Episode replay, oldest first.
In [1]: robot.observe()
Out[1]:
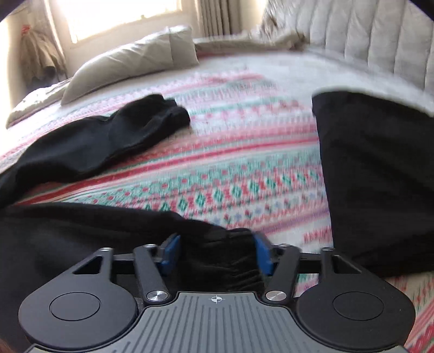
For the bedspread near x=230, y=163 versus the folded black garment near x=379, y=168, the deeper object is the bedspread.
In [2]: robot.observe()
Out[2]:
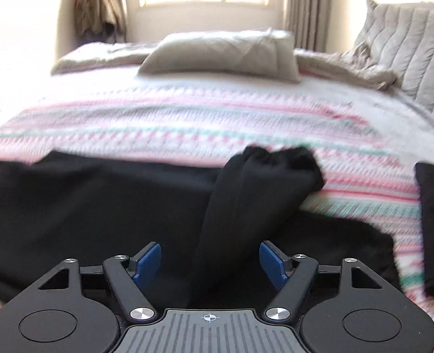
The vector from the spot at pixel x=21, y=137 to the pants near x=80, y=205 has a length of 41.2 centimetres.
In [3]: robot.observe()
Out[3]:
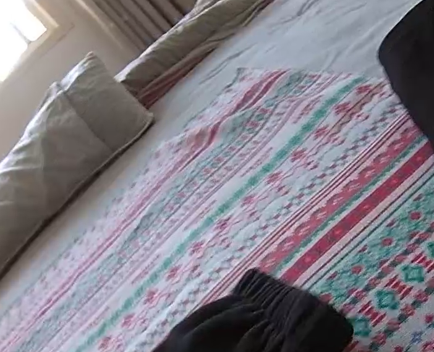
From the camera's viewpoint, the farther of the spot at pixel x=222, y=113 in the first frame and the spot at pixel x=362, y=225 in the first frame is the spot at pixel x=222, y=113 in the first frame.
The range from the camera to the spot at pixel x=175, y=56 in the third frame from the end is 68.0 centimetres.
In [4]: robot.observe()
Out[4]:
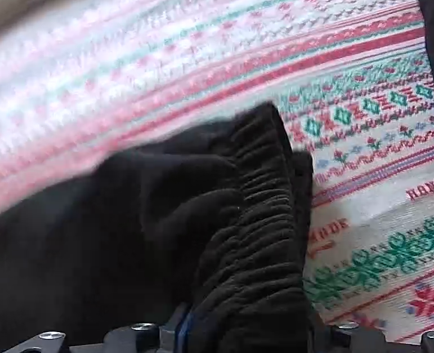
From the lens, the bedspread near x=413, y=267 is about 14.9 centimetres away.
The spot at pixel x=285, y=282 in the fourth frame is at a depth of 12.0 centimetres.
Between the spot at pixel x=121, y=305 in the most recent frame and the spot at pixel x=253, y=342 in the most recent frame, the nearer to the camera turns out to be the spot at pixel x=253, y=342 in the most recent frame.
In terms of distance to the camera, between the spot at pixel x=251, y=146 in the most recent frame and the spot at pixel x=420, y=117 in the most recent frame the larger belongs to the spot at pixel x=420, y=117 in the most recent frame.
